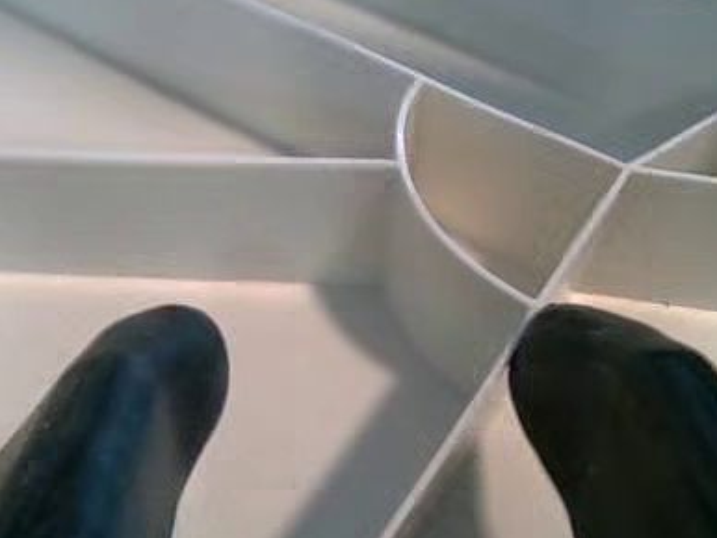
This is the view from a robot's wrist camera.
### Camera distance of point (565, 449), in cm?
It's 8.8 cm away.

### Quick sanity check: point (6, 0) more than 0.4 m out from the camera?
Nope

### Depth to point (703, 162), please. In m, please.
Around 0.140 m.

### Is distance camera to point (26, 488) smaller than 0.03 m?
Nope

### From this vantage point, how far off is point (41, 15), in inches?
Somewhere near 7.8 in.

